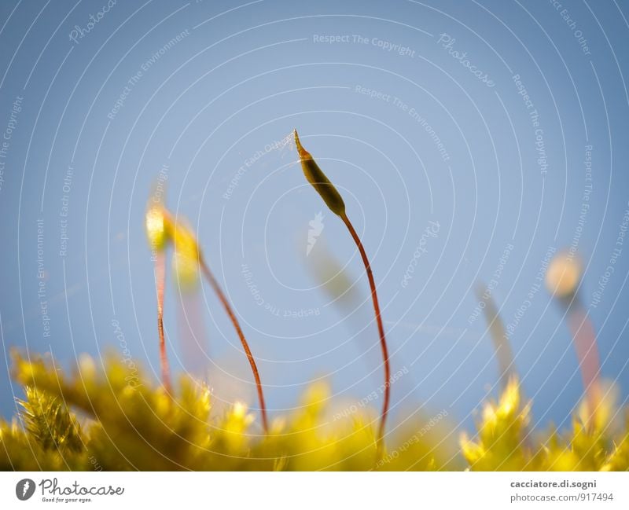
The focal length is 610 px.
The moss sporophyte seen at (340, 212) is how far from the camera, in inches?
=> Roughly 0.9 inches.
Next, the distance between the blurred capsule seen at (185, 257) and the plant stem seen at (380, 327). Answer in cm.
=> It comes to 1.0 centimetres.
